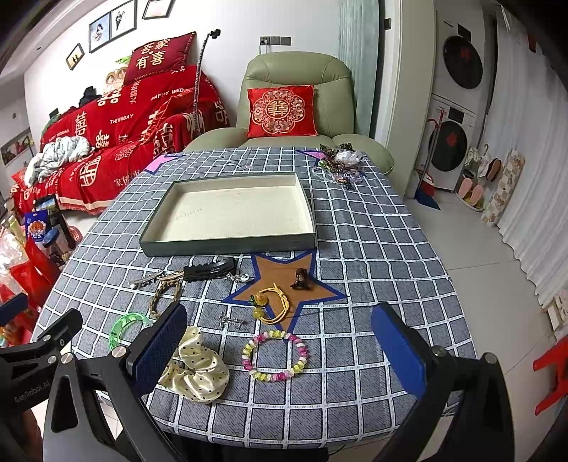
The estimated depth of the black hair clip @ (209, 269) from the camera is 31.3 cm.
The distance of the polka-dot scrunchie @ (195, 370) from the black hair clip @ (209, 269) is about 15.6 cm.
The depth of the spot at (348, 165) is 55.9 cm.
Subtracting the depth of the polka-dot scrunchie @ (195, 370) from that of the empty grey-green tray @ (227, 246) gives 13.8 cm.
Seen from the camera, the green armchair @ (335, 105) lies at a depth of 116.2 cm.
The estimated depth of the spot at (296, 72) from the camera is 111.7 cm.
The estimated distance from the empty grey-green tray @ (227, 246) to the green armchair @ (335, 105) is 129.1 cm.
